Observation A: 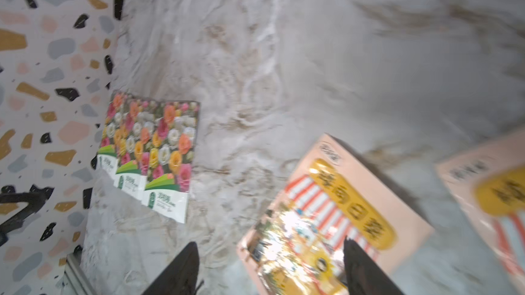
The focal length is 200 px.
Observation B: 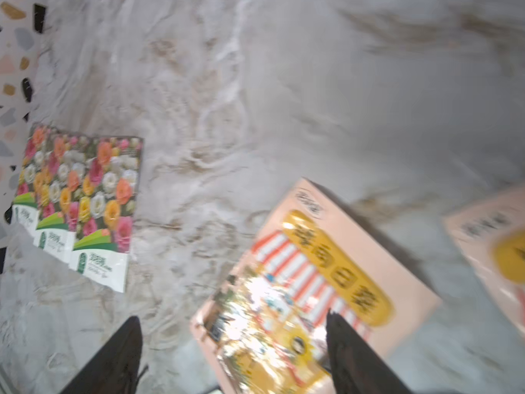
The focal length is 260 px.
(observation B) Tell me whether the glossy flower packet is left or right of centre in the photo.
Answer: left
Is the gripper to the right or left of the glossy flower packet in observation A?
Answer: right
